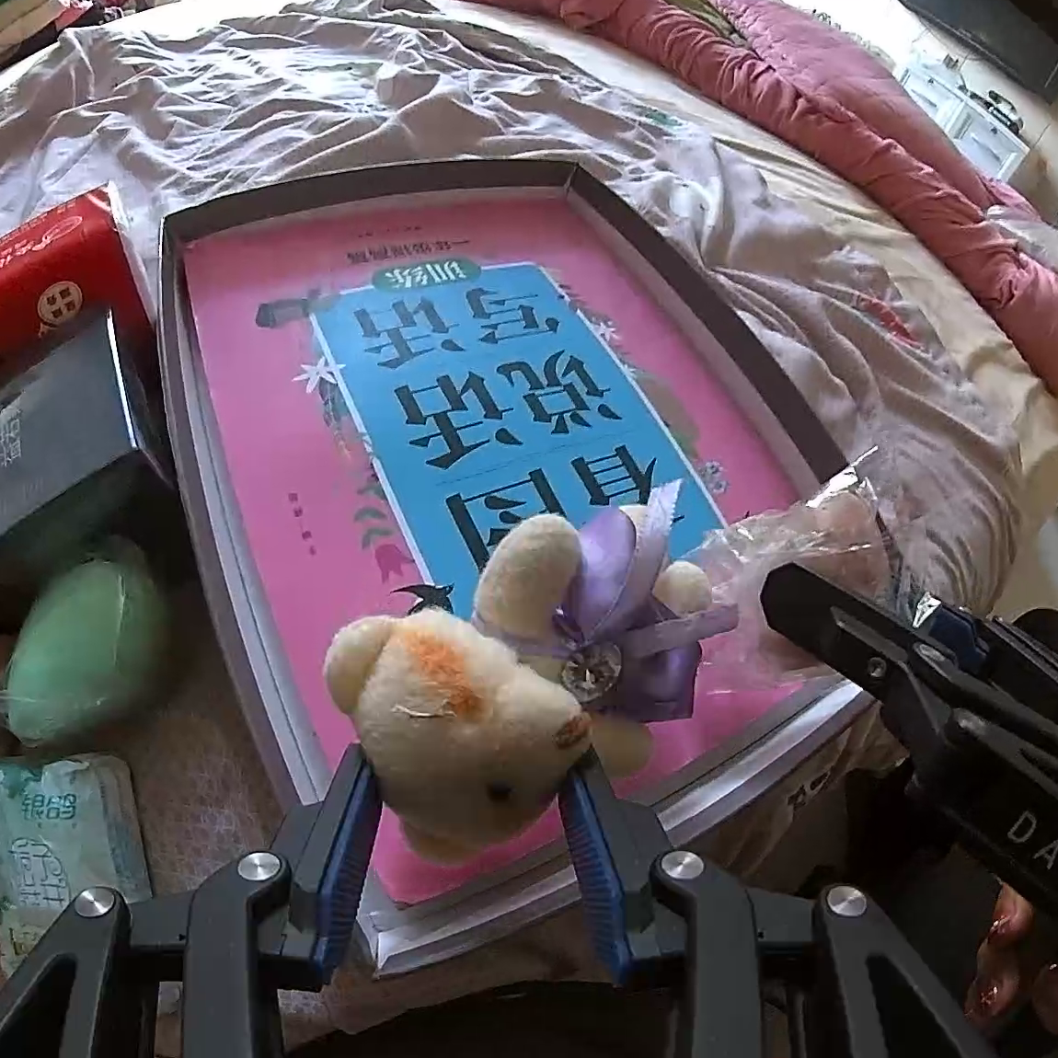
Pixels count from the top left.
> Estimate the small cream teddy bear at (x=470, y=707)'s real width, not how big it looks in the image. Use centimeters. Roughly is fine.
4 cm
> The green egg-shaped toy at (x=84, y=651) — depth? Use centimeters. Roughly is fine.
12 cm
> How far from the camera would you say the small cream teddy bear at (x=470, y=707) is? Use centimeters. Roughly is fine.
11 cm
> When you look at this photo, can you tell me which of the two, the dark blue box at (x=38, y=449) or the shallow dark-rimmed box at (x=626, y=219), is positioned farther away from the camera that took it?
the shallow dark-rimmed box
